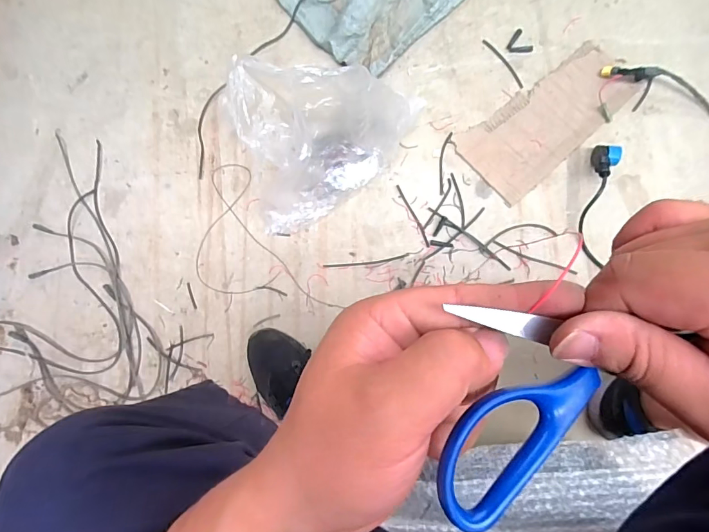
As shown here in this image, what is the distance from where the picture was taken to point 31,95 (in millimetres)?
866

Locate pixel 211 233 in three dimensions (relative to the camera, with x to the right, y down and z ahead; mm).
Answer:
(-270, -61, 781)

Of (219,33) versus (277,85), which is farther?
(219,33)

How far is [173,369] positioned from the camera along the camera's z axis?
761 mm

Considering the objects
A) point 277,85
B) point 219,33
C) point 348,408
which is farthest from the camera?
point 219,33

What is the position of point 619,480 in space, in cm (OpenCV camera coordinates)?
(28.2, 22.9, 44.2)

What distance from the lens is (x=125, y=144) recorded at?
0.823 meters

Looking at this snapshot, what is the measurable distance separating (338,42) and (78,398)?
82.2 centimetres

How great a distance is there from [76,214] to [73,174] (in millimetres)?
87

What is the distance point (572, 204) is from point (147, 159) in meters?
0.789

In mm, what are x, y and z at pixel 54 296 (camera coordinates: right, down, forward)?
(-588, 60, 811)

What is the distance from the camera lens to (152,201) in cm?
80.3

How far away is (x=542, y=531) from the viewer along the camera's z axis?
1.404ft

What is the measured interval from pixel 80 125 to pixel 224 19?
0.361 m

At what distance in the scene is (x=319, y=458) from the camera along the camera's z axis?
0.455 ft

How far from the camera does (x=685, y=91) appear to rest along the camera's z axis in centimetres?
68.8

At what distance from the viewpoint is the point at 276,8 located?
808 millimetres

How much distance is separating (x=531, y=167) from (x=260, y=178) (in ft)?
1.582

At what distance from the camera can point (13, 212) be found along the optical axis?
33.04 inches

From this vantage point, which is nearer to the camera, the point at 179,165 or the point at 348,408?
the point at 348,408

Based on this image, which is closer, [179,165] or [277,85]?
[277,85]

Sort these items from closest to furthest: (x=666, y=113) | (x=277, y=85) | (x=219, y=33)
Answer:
(x=277, y=85) → (x=666, y=113) → (x=219, y=33)

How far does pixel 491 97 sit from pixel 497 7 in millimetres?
176
